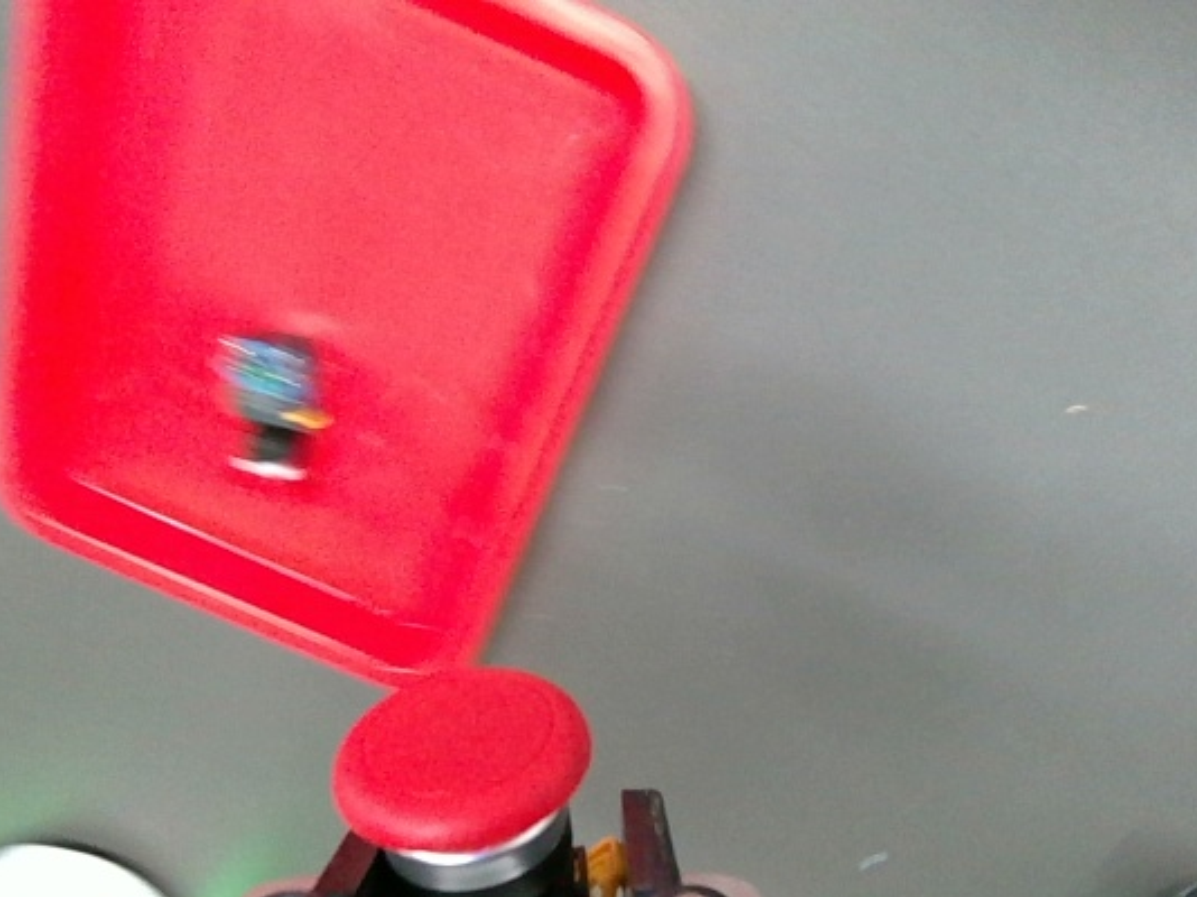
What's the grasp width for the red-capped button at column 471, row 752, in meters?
Around 0.036 meters across.

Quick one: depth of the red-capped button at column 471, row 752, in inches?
It's roughly 4.9 inches from the lens.

